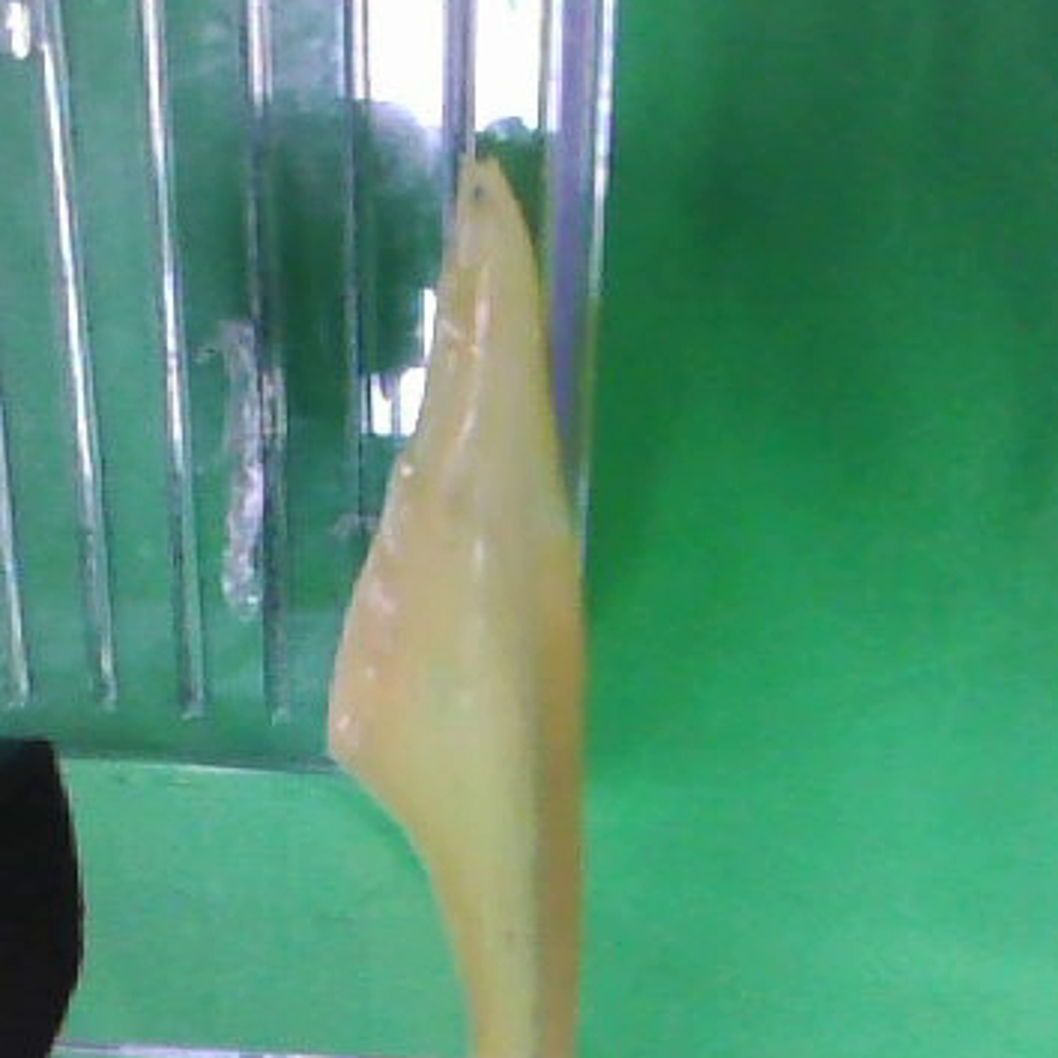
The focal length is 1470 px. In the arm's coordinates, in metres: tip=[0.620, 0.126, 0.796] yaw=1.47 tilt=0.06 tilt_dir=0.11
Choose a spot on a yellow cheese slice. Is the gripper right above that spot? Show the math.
Yellow cheese slice: pixel (485, 688)
Spot straight below the gripper: (649, 493)
Gap right in the image: about -0.017 m
Gap up in the image: about -0.008 m
Image right, in the arm's axes = (cos(yaw), sin(yaw)) = (cos(1.47), sin(1.47)) = (0.101, 0.995)
Image up, in the arm's axes = (-sin(yaw), cos(yaw)) = (-0.995, 0.101)
Move = gap right * image right + gap up * image up = -0.017 * (0.101, 0.995) + (-0.008) * (-0.995, 0.101) = (0.006, -0.018) m
Target = tip + move = (0.620, 0.126) + (0.006, -0.018) = (0.626, 0.108) m
Distance to move = sqrt(0.006^2 + (-0.018)^2) = 0.019 m
Lined up (within 0.02 m)? 0.019 < 0.02, so yes
